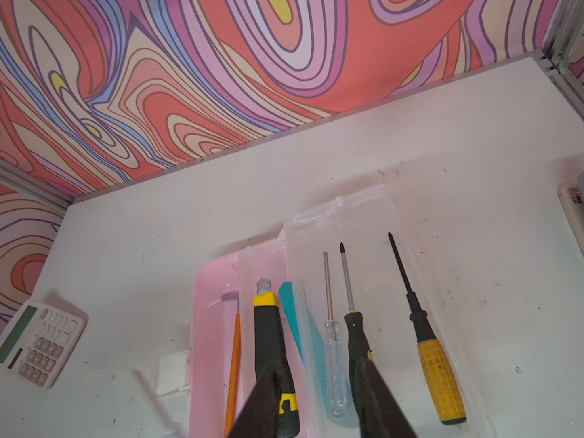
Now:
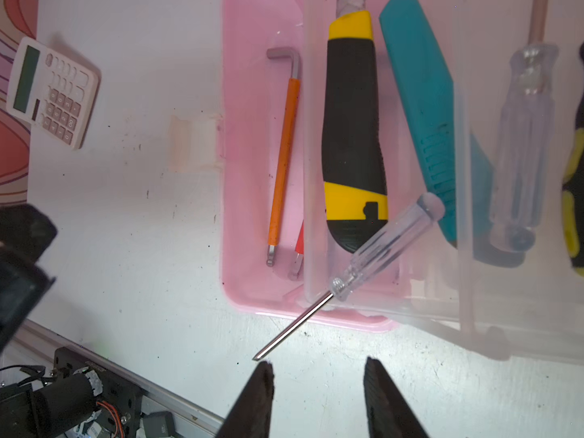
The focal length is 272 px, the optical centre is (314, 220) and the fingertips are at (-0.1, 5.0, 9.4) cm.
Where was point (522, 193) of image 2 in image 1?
[335, 388]
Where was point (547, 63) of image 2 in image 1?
[335, 327]
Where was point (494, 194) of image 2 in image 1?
[327, 389]
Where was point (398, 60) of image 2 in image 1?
[289, 317]
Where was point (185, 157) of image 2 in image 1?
[161, 386]
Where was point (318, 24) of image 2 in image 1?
[248, 294]
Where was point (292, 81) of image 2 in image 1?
[238, 314]
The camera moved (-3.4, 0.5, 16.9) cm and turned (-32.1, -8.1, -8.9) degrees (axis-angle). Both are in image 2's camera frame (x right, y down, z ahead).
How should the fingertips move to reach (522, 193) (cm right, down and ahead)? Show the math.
In image 1: (335, 388)
Lens distortion: small
Without the rotation = (335, 388) rotated by (32.1, 8.1, 8.9) degrees = (357, 223)
Disparity in x = 357 − 522 = -165 px
Pixels from centre = 357 − 314 = 43 px
Depth = (focal length × move right − pixels from centre × move ahead) ÷ disparity = (272 × (-3.4) − 43 × 16.9) ÷ (-165) = (-924.8 − 726.7) ÷ (-165) = -1651.5 ÷ (-165) = 10.0 cm
Right of the camera = (x − centre x) × depth ÷ focal length = (522 − 314) × 10.0 ÷ 272 = 7.6 cm
Down from the camera = (y − centre y) × depth ÷ focal length = (193 − 220) × 10.0 ÷ 272 = -1.0 cm
From the fingertips = (right, down, depth) − fingertips = (7.6, -1.0, 10.0) − (-0.1, 5.0, 9.4) = (7.7, -6.0, 0.6) cm
Is that point where the fingertips would close? no
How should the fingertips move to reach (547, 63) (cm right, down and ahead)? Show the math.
In image 1: (335, 327)
Lens distortion: small
Without the rotation = (335, 327) rotated by (32.1, 8.1, 8.9) degrees = (368, 175)
Disparity in x = 368 − 547 = -179 px
Pixels from centre = 368 − 314 = 54 px
Depth = (focal length × move right − pixels from centre × move ahead) ÷ disparity = (272 × (-3.4) − 54 × 16.9) ÷ (-179) = (-924.8 − 912.6) ÷ (-179) = -1837.4 ÷ (-179) = 10.3 cm
Right of the camera ≈ 8.9 cm
Down from the camera ≈ -5.6 cm
From the fingertips = (right, down, depth) − fingertips = (8.9, -5.6, 10.3) − (-0.1, 5.0, 9.4) = (9.0, -10.6, 0.9) cm
Is that point where the fingertips would close? no
